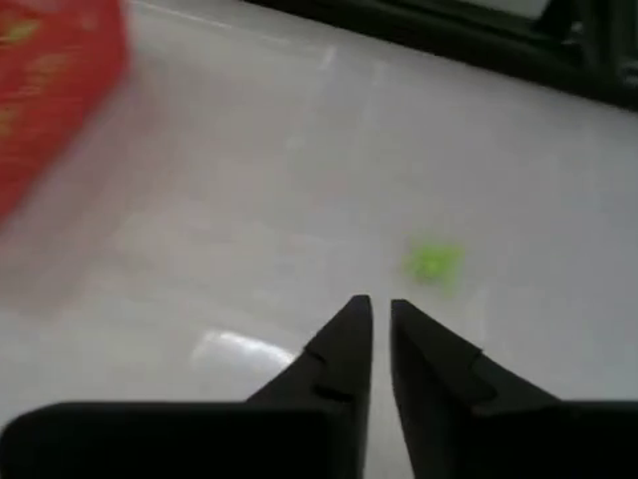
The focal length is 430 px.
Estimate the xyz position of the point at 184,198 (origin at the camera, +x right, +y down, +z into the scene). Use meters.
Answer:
(-0.065, -0.020, 0.212)

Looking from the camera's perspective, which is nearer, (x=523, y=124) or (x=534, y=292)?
(x=534, y=292)

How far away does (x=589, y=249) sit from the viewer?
203 millimetres

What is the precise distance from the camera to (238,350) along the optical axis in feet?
0.591

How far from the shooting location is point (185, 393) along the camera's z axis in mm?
172

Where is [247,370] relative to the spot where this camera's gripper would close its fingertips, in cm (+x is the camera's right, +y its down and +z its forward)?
(-4.6, 3.5, 6.8)

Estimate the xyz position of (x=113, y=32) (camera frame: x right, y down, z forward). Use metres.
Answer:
(-0.106, -0.107, 0.228)

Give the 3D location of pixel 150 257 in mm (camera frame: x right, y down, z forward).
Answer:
(-75, 8, 198)

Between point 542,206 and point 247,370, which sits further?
point 542,206

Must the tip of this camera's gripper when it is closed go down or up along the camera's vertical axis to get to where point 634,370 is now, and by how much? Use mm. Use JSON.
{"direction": "down", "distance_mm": 38}

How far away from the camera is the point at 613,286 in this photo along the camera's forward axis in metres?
0.194

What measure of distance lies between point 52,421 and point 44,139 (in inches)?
8.44

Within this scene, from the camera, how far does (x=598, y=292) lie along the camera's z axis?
0.193 metres

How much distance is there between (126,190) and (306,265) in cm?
9.5

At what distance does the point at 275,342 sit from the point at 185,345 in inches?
1.46

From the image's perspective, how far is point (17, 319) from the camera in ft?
0.602

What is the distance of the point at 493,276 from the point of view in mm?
196

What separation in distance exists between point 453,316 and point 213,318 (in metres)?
0.105

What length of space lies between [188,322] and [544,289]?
0.160 meters

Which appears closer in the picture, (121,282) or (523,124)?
(121,282)

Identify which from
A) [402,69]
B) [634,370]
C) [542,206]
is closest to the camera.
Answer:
[634,370]

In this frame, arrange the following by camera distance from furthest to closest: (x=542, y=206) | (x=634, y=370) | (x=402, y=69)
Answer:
(x=402, y=69), (x=542, y=206), (x=634, y=370)

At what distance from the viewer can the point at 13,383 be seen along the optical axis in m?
0.172

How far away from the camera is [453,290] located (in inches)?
7.59

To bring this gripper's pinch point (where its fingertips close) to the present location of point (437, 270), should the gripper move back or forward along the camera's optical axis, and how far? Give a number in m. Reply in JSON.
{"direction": "forward", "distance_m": 0.089}

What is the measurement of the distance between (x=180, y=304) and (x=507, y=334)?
14.3 centimetres

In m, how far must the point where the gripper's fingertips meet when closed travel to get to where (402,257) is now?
0.095
